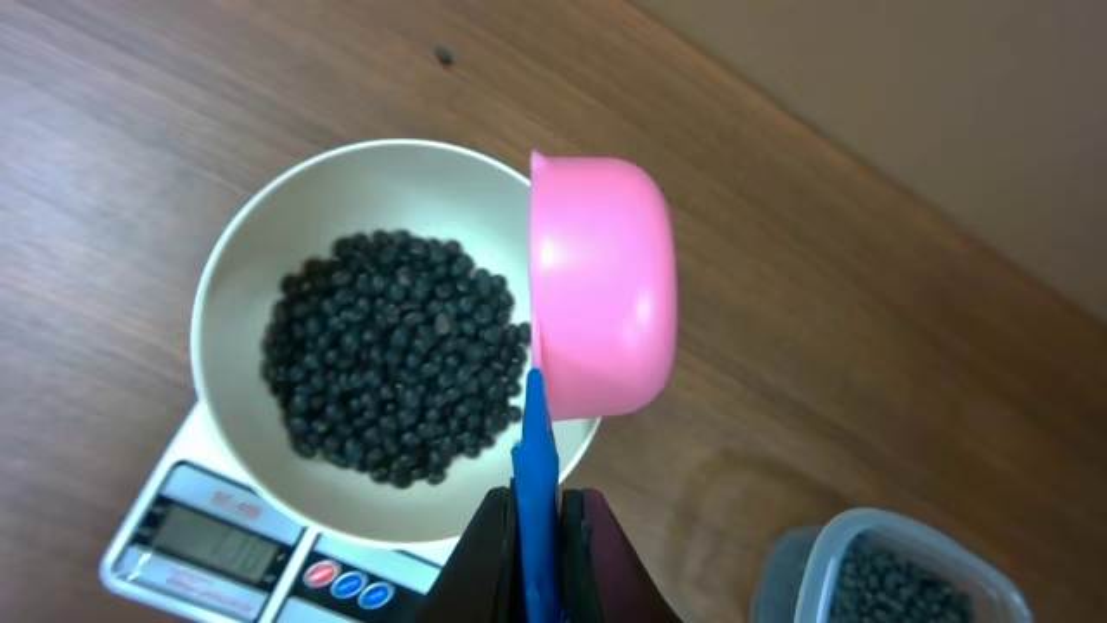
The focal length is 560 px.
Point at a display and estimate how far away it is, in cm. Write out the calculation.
Position in the image: (194, 537)
Edges: (162, 525), (268, 562)
Size in pixels = √((268 − 162)² + (562 − 525)²) = 112 px
True size ≈ 5.0 cm
Depth = focal length × true size ÷ size in pixels = 560 × 5.0 ÷ 112 = 25.0 cm
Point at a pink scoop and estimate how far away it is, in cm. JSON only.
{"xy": [594, 326], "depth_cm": 13.1}
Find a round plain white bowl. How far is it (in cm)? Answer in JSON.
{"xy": [421, 187], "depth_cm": 27.0}
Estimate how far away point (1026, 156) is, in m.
0.42
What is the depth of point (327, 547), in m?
0.27
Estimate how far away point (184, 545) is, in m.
0.26
